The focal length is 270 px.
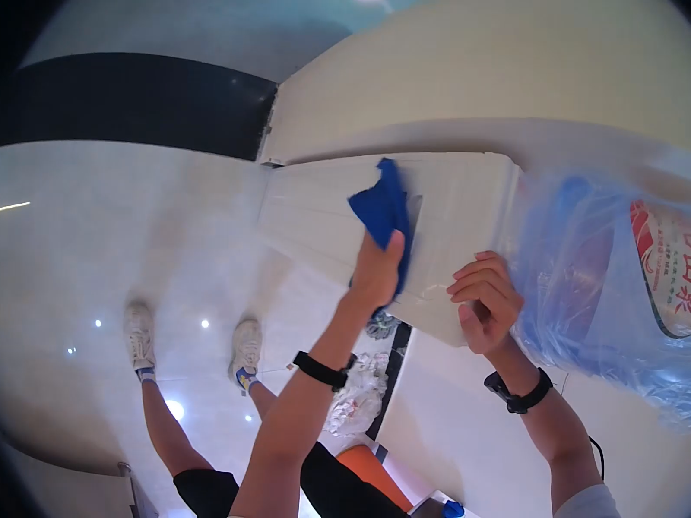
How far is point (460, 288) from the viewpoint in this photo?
0.875 ft

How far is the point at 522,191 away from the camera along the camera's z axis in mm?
257

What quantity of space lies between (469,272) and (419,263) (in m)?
0.081

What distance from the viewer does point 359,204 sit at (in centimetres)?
35.5

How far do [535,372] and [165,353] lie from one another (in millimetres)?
1134

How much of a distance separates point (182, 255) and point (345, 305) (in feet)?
2.286

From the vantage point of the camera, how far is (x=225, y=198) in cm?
77.3

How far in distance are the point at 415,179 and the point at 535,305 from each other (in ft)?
0.758

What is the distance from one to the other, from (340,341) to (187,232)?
0.696m

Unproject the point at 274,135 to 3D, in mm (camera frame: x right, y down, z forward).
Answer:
(-223, -379, 731)

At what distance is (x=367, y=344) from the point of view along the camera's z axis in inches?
51.72

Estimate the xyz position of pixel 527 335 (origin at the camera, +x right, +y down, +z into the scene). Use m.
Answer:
(0.206, 0.087, 0.241)

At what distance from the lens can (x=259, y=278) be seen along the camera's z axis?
89.3 centimetres

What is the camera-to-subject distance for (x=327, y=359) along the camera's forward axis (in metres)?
0.320

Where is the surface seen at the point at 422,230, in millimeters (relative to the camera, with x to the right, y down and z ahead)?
(101, -38, 338)

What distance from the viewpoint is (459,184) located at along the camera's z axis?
1.016 ft

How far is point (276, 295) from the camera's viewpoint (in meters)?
0.932
